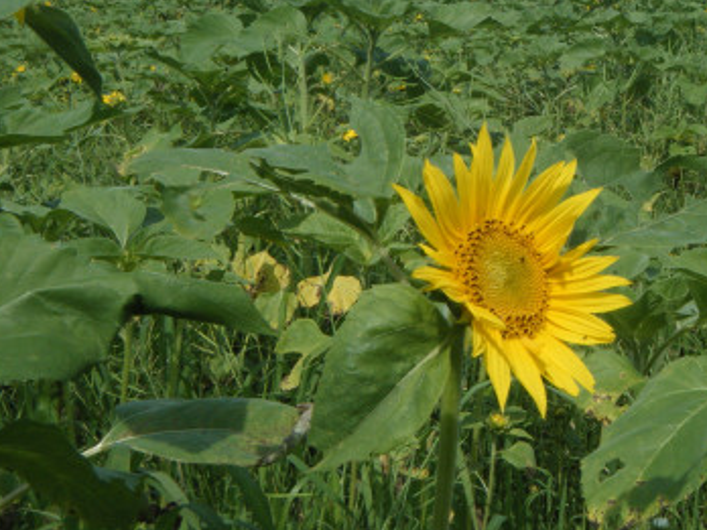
Lengthwise, the sunflower @ (517, 267) comes in at around 6.0 inches.
The sunflower leaf @ (671, 437) is at a depth of 30.7 inches.
The sunflower center disc @ (506, 277) and the sunflower leaf @ (671, 437) are 5.5 inches apart.
